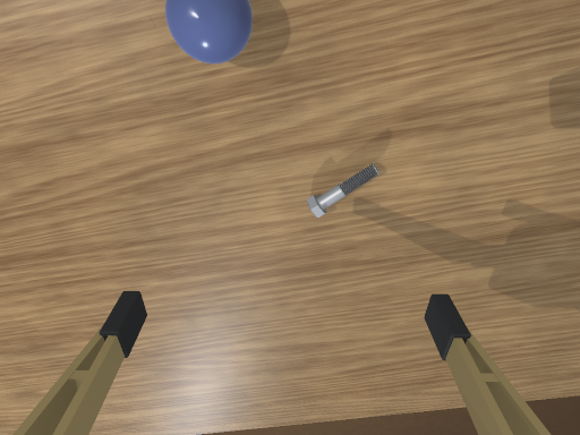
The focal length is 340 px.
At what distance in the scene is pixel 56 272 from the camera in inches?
11.49

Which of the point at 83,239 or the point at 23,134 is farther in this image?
the point at 83,239

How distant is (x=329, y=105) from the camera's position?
0.710 ft

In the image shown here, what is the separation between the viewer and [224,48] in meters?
0.166

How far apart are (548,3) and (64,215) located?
345 mm

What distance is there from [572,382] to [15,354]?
0.601 metres

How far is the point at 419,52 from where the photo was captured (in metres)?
0.200

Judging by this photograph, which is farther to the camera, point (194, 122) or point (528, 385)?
point (528, 385)

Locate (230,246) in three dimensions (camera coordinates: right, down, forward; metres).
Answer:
(-0.049, 0.024, 0.277)

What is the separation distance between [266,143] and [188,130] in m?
0.052

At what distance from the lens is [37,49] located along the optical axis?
7.85 inches

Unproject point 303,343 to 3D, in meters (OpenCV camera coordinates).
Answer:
(0.013, 0.127, 0.342)

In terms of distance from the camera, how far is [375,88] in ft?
0.692

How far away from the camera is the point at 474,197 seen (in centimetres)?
25.2

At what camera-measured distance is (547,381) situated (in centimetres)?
37.6

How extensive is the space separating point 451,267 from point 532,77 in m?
0.152

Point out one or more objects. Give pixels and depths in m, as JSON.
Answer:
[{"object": "bolt", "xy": [340, 190], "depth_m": 0.236}, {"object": "ball", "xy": [210, 27], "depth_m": 0.156}]

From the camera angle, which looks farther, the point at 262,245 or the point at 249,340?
the point at 249,340
